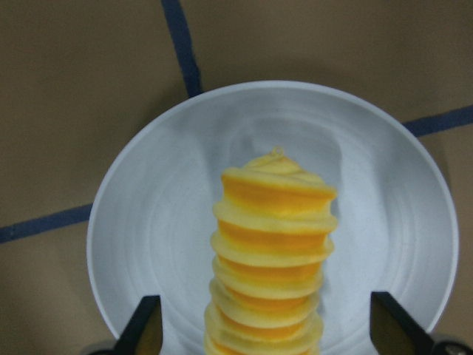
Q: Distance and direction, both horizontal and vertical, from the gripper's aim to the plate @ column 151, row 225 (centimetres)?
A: Left by 6 centimeters and up by 3 centimeters
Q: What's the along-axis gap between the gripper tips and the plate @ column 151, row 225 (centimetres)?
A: 5 centimeters
